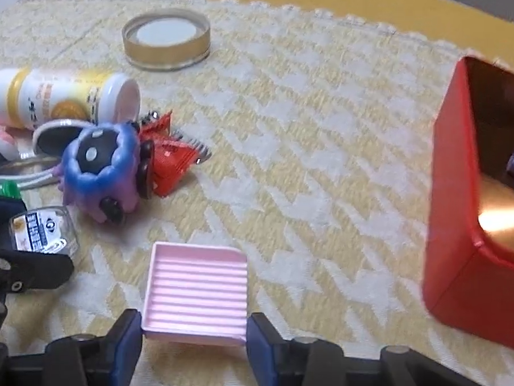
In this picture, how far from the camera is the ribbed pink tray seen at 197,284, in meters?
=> 0.164 m
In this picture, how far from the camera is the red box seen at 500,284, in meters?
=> 0.149 m
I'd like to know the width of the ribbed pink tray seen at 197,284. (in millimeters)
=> 39 mm
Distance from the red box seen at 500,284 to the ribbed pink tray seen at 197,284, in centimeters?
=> 13.3 cm
